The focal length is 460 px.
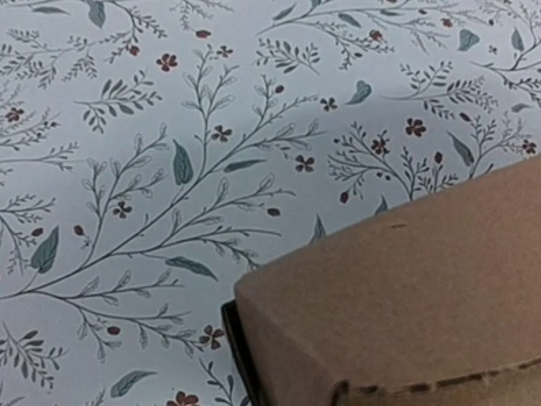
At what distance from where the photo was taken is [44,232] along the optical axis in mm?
292

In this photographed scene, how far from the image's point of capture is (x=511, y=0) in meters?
0.41

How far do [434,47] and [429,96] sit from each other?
0.185 feet

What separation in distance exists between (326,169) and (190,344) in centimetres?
14.9

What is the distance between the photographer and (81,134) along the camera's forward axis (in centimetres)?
32.1

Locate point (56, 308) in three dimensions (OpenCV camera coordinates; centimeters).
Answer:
(-13.9, 6.7, 27.4)

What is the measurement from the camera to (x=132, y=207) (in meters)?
0.30

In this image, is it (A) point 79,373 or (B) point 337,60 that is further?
(B) point 337,60

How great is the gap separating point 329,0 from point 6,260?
0.33 m

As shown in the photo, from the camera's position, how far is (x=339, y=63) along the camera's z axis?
35.8 cm

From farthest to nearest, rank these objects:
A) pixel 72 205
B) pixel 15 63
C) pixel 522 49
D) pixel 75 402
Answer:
1. pixel 522 49
2. pixel 15 63
3. pixel 72 205
4. pixel 75 402

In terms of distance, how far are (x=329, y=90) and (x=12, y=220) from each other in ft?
0.82

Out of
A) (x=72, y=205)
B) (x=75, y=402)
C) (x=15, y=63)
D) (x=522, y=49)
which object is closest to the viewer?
(x=75, y=402)

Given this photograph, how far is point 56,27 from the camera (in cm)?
35.7

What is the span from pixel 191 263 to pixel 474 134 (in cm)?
23.8

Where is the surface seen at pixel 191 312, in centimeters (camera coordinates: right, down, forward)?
(-4.9, 6.8, 28.0)

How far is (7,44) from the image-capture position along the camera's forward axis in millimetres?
349

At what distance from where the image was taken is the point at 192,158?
1.044ft

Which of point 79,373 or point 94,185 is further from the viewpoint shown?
point 94,185

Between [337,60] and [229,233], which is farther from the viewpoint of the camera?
[337,60]

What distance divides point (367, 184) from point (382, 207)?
0.77 inches

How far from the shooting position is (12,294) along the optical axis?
27.5 cm

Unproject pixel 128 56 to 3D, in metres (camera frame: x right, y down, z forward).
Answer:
(-0.113, -0.117, 0.348)
